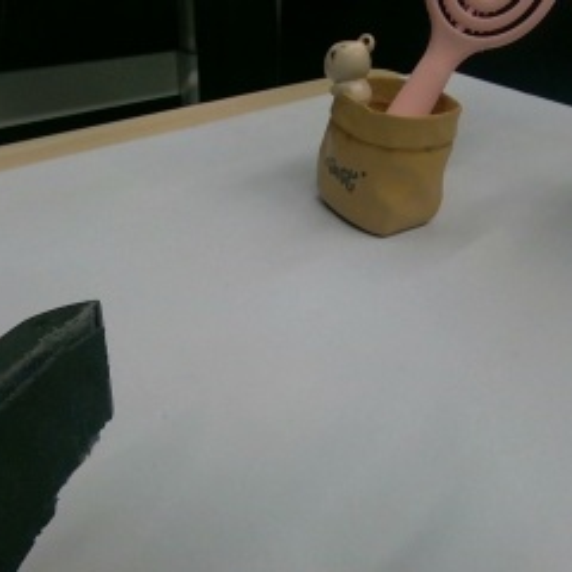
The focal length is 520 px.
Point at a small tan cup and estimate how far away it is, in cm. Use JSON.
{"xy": [382, 153], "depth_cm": 29.3}
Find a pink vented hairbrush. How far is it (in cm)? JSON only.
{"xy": [473, 25], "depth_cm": 28.4}
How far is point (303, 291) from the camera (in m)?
0.276
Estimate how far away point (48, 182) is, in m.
0.347
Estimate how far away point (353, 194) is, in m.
0.316
